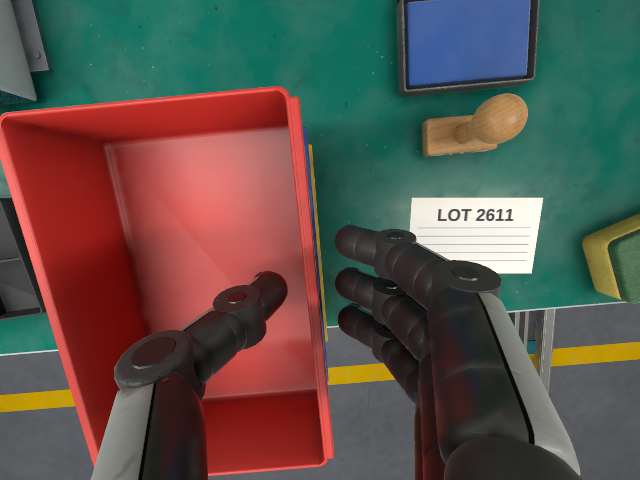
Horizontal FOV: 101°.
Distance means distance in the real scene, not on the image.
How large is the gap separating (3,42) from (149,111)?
23.2cm

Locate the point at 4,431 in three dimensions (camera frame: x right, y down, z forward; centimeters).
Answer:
(-141.1, 85.7, 117.0)

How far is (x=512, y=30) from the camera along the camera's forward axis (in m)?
0.214

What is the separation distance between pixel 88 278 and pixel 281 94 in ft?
0.412

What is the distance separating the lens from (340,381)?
44.74 inches

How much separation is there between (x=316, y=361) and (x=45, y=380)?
1647mm

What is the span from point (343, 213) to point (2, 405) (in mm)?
1832

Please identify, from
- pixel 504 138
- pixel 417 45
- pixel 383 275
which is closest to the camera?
pixel 383 275

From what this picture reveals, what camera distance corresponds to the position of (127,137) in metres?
0.139

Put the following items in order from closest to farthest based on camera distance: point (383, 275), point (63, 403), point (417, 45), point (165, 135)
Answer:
1. point (383, 275)
2. point (165, 135)
3. point (417, 45)
4. point (63, 403)

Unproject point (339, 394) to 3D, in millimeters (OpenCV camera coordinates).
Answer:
(86, 678, 1149)

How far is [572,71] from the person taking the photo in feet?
0.762

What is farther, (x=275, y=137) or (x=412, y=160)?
(x=412, y=160)

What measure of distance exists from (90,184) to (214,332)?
107 millimetres

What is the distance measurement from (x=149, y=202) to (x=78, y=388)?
0.095 metres

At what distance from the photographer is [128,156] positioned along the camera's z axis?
14.5cm

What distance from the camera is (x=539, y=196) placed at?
252 millimetres

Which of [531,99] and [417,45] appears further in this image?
[531,99]

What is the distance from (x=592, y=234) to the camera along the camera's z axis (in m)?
0.255

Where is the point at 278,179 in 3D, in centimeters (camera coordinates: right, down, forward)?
(-2.3, -3.4, 14.8)

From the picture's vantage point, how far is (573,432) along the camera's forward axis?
119.4 cm

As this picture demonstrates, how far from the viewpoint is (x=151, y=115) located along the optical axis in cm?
10.9
